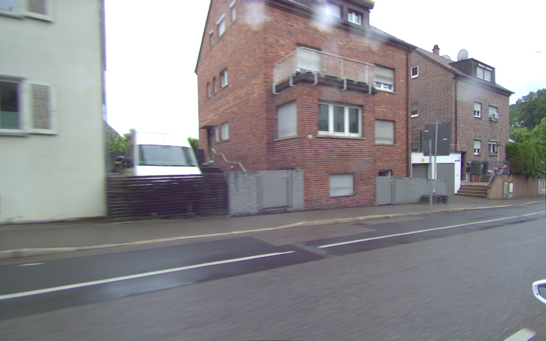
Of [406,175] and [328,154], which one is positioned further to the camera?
[406,175]

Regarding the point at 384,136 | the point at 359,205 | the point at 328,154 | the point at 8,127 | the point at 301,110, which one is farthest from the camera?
the point at 384,136

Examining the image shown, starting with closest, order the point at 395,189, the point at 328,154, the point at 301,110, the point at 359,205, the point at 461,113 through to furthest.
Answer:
the point at 301,110, the point at 328,154, the point at 359,205, the point at 395,189, the point at 461,113

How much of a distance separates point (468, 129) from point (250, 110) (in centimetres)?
1848

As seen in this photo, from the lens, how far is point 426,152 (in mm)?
14512

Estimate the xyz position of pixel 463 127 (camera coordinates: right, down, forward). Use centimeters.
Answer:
(1440, -331, 2134)

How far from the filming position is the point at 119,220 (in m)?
7.28

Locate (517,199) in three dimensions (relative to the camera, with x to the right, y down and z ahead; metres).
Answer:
(14.56, 1.58, 16.82)

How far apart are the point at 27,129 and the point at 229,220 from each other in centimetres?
538

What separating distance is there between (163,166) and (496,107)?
28.8m

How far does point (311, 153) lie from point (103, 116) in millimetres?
6736

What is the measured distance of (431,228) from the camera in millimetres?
7864

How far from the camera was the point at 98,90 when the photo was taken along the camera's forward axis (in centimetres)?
750

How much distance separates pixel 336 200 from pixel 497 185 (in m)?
14.5

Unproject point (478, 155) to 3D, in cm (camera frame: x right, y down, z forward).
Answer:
(1658, -132, 2284)

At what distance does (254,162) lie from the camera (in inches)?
496

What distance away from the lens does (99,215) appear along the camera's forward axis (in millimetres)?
7466

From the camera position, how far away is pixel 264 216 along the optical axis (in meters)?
9.00

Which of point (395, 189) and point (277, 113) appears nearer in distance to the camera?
point (277, 113)

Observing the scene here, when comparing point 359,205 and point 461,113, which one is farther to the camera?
point 461,113

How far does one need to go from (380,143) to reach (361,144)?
421cm

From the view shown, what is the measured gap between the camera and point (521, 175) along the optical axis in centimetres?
2098

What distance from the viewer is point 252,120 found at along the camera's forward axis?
1258cm
